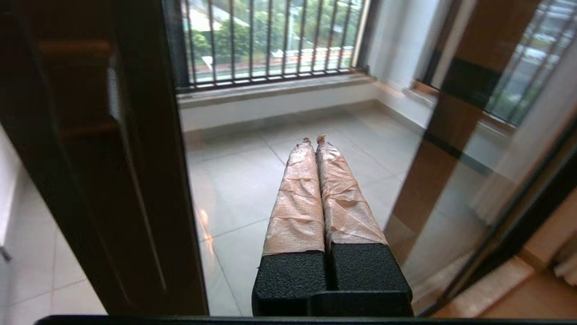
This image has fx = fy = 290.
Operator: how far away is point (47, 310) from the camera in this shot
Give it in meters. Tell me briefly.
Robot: The camera is separated from point (47, 310) by 1.132 m.
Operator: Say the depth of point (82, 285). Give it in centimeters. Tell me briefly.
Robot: In camera coordinates, point (82, 285) has a depth of 123.4 cm.
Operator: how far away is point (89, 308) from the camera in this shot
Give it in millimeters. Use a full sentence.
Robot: From the viewpoint of this photo, point (89, 308) is 1155 mm away.
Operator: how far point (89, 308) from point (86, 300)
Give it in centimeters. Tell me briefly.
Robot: The distance from point (89, 308) to point (86, 300) is 4.3 cm.
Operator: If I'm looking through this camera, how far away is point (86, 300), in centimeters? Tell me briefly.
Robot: The camera is separated from point (86, 300) by 118.1 cm.
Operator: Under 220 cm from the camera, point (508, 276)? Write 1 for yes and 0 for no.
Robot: 1
